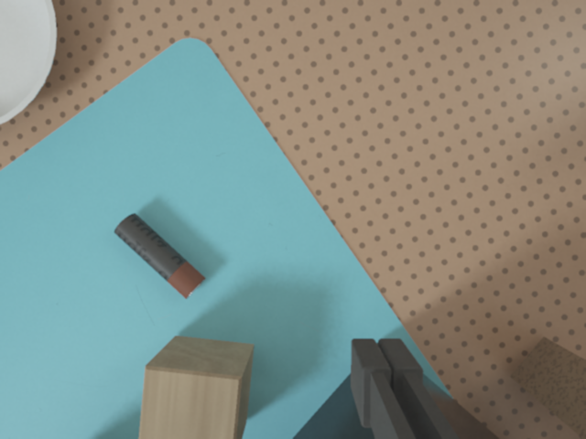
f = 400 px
Depth to the point at <553, 176>, please. Report lengths in centimeters. Leave out the unit.

20.7

Estimate the distance from the camera to the point at <42, 378>. Report lengths in centimeters. Leave out the unit.

21.9

Is the block near <197, 390> more than 12 cm from where the picture was taken? Return a boolean.

True

I'd like the distance from the camera to the battery near <159, 255>. Report lengths in centimeters. Leave out the unit.

20.0

